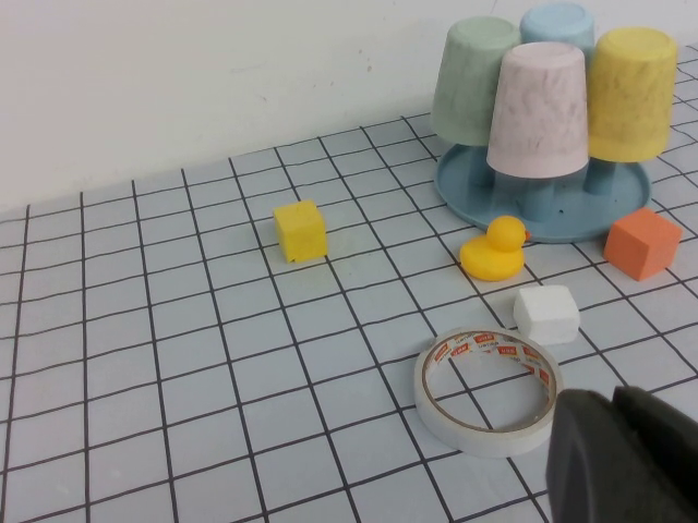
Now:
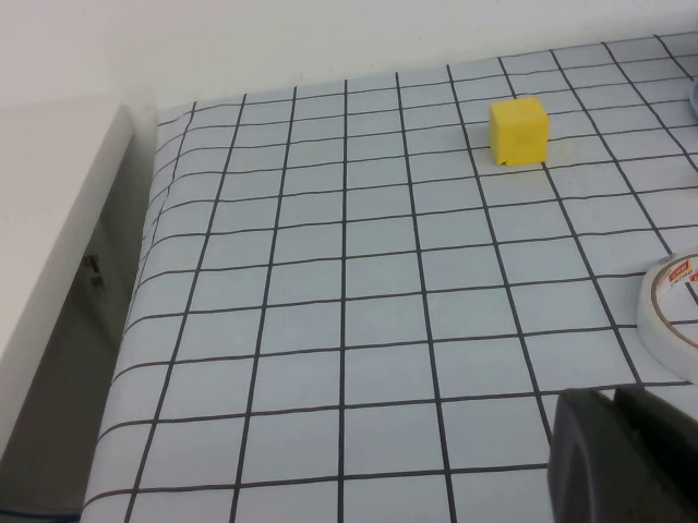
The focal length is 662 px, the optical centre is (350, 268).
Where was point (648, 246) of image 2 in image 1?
[416, 328]
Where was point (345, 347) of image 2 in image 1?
[173, 477]
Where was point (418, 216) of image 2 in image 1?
[224, 325]
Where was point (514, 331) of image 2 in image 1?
[321, 430]
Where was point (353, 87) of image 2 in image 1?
[142, 189]
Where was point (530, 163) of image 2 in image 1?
[315, 258]
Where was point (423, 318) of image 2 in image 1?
[242, 432]
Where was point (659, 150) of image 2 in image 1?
[416, 234]
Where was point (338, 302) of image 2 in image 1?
[160, 430]
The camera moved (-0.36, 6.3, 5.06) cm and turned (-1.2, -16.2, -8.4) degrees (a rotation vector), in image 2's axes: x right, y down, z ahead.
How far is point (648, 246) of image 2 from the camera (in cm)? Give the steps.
Same point in image 1: (416, 328)
Lens distortion: small
Without the rotation = (416, 328) rotated by (1.2, 16.2, 8.4) degrees = (606, 342)
Shift in y = 342 - 246 = 96 px
Pixels from centre = 342 - 268 = 74 px
Depth = (focal length * move down - pixels from centre * move ahead) / shift = (662 * 6.3 - 74 * 5.06) / 96 = (4170.6 - 374.44) / 96 = 3796.16 / 96 = 39.5 cm
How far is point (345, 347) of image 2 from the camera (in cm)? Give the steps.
Same point in image 1: (173, 477)
Lens distortion: small
Without the rotation = (173, 477) rotated by (1.2, 16.2, 8.4) degrees = (338, 441)
Shift in y = 441 - 347 = 94 px
Pixels from centre = 441 - 268 = 173 px
Depth = (focal length * move down - pixels from centre * move ahead) / shift = (662 * 6.3 - 173 * 5.06) / 94 = (4170.6 - 875.38) / 94 = 3295.22 / 94 = 35.1 cm
